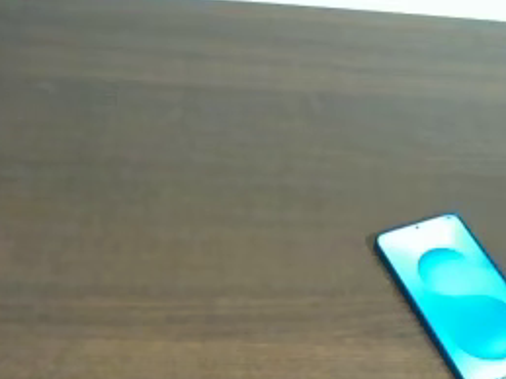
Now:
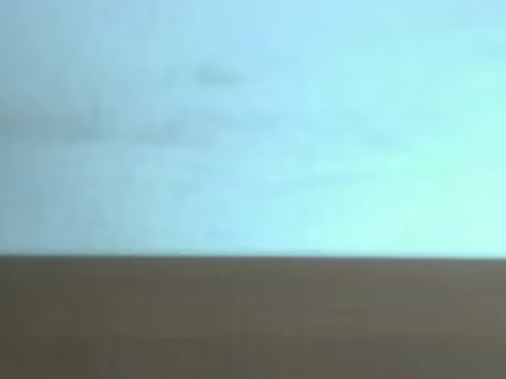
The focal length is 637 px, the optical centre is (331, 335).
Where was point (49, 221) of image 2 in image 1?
out of view
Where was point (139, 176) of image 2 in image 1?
out of view
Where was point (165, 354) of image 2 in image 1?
[156, 103]
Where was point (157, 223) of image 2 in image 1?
out of view
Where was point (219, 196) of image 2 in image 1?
out of view
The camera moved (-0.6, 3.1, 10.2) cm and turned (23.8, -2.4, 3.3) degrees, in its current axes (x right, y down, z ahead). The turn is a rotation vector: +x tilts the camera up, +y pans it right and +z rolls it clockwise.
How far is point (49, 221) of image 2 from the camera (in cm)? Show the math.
Same point in image 1: out of view, so can't triangulate
Depth by eye: about 61.2 cm
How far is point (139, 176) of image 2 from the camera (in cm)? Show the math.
Same point in image 1: out of view, so can't triangulate
Depth by eye: about 59.4 cm
